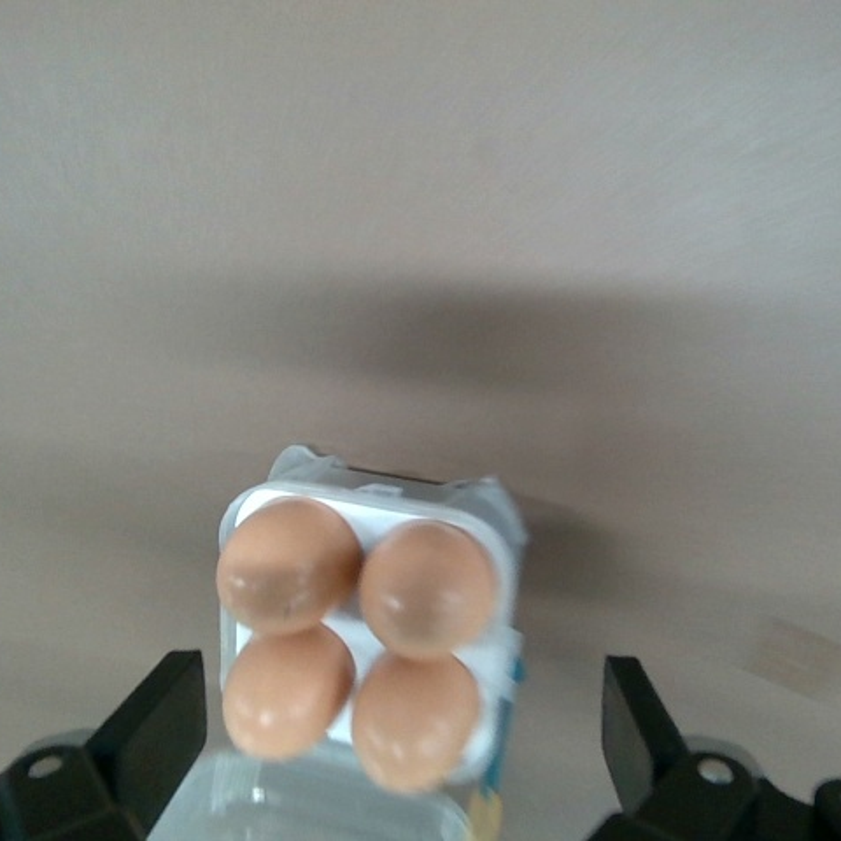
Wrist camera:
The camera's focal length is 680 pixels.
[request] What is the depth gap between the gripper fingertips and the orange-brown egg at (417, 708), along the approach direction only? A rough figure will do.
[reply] 0.04 metres.
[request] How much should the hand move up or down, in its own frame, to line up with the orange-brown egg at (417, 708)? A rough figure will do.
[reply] 0.03 metres down.
